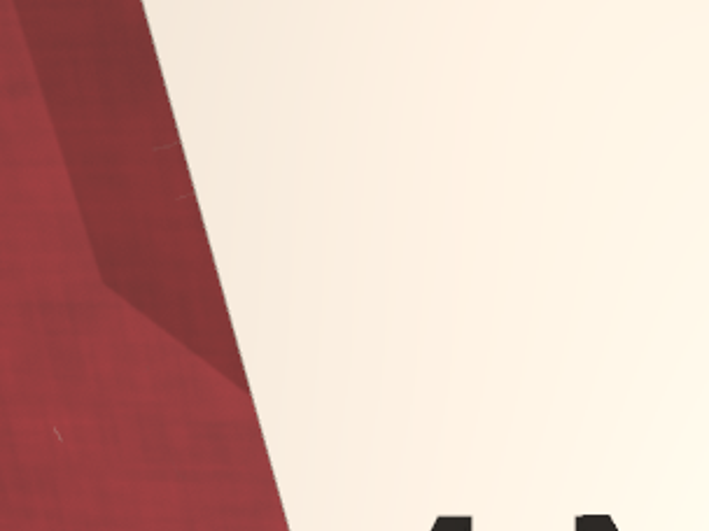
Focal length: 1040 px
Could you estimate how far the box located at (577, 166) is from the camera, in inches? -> From where the picture was taken, the box located at (577, 166) is about 8.9 inches away.
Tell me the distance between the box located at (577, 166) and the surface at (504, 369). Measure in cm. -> The vector from the box located at (577, 166) to the surface at (504, 369) has a length of 5.4 centimeters.
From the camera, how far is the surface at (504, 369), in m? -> The surface at (504, 369) sits 0.249 meters from the camera.
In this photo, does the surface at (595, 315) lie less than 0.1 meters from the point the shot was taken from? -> No
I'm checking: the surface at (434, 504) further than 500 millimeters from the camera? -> No
